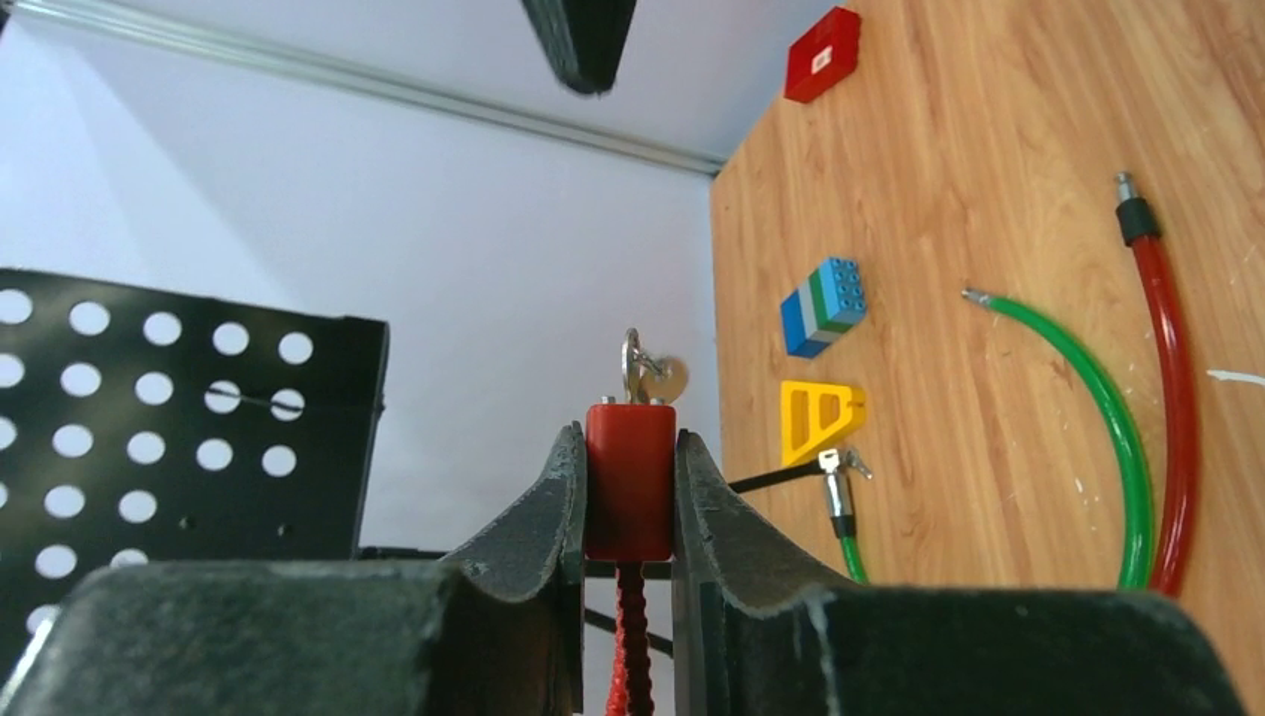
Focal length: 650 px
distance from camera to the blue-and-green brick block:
63.5 centimetres
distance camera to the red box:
71.7 centimetres
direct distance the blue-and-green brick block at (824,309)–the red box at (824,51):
30.8 centimetres
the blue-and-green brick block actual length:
10.7 centimetres
